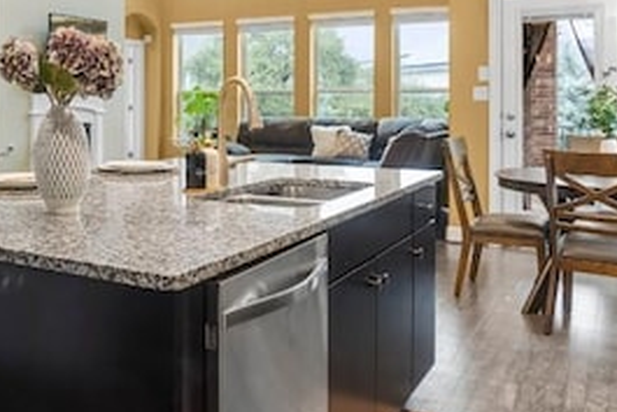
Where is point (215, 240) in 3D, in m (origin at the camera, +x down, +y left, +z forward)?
(0.07, 0.20, 1.61)

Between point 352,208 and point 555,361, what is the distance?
1.96 metres

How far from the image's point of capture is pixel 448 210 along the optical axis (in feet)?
22.6

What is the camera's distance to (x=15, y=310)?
157 cm

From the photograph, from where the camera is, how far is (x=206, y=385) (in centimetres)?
147

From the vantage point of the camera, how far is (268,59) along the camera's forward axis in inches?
389

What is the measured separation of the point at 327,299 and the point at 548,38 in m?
4.71

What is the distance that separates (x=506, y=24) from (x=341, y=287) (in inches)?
180

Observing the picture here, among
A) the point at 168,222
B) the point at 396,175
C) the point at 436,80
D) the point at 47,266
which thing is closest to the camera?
the point at 47,266

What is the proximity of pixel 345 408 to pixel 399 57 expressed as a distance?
24.6 ft

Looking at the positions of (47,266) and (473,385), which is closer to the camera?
(47,266)

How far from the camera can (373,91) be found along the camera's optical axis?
940 cm

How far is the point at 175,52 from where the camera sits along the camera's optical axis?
10227mm

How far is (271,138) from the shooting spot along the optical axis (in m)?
9.20

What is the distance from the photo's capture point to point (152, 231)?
1698 mm

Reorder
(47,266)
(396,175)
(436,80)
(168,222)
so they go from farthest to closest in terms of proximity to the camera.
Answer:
(436,80) → (396,175) → (168,222) → (47,266)

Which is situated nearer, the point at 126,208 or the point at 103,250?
the point at 103,250

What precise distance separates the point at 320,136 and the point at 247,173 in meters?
5.75

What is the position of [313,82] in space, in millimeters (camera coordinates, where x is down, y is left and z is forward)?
(-1602, -33, 9647)

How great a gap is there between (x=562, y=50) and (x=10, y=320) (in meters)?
5.39

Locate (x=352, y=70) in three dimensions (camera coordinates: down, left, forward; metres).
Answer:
(-1.72, -0.52, 9.50)

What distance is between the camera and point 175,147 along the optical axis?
1005cm
